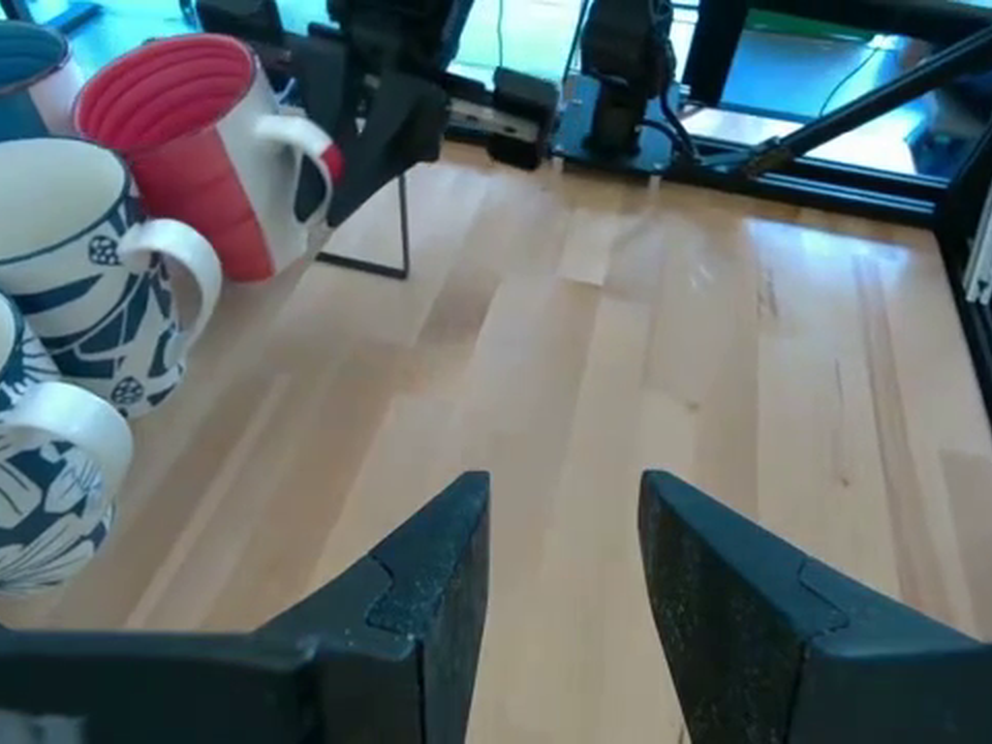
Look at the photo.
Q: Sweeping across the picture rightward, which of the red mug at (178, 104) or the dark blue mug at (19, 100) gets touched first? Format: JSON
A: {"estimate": "the dark blue mug"}
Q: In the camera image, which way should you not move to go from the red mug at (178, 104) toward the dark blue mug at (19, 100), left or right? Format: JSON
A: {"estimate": "right"}
